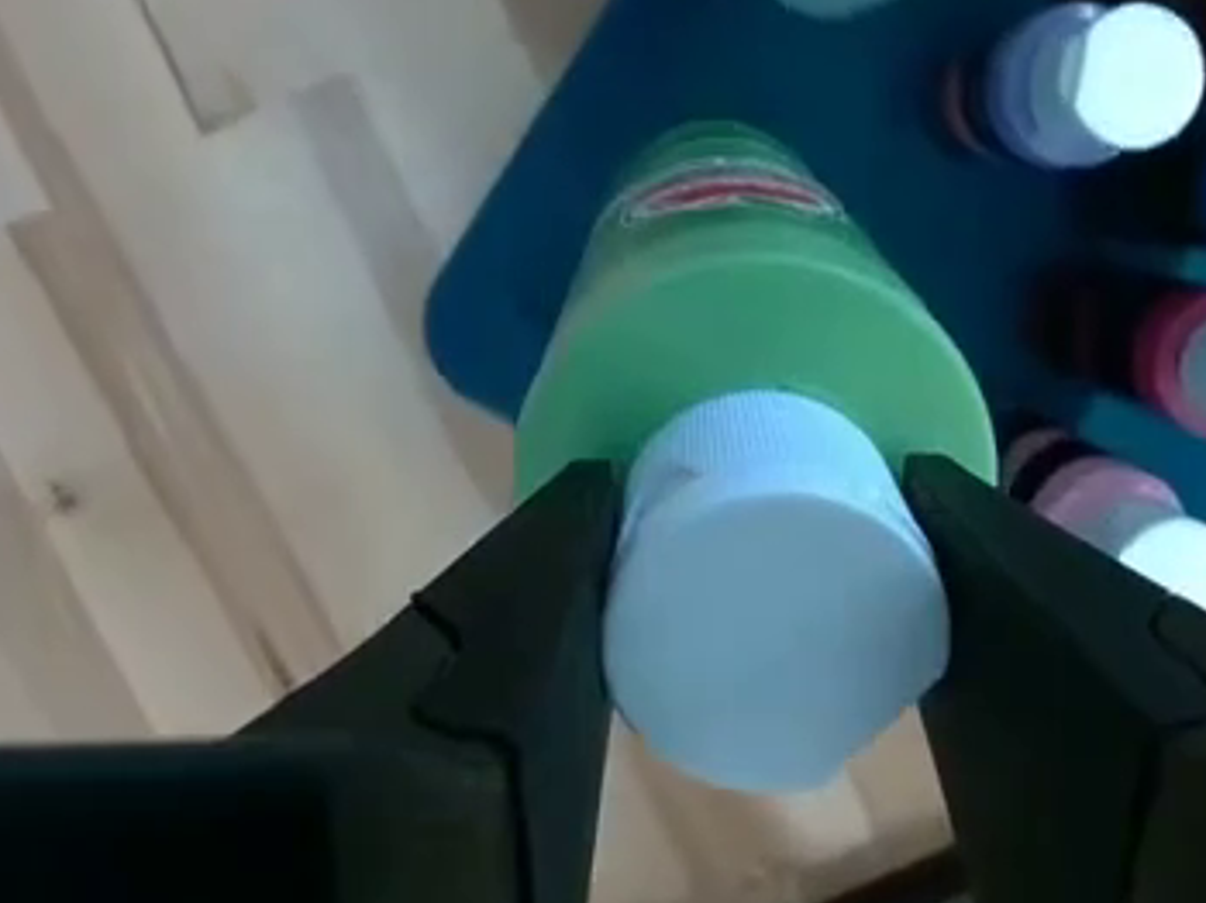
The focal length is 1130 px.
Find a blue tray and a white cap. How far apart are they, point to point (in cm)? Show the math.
Blue tray: at (697, 53), depth ~ 30.2 cm
White cap: at (773, 615), depth ~ 8.8 cm
Gap across the image ~ 9.7 cm
Depth gap = 30.2 - 8.8 = 21.4 cm
Distance = sqrt(gap across the image**2 + depth gap**2) = sqrt(9.7**2 + 21.4**2) = 23.5 cm
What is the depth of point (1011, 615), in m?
0.080
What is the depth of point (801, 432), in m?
0.098
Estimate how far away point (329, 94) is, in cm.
29.8
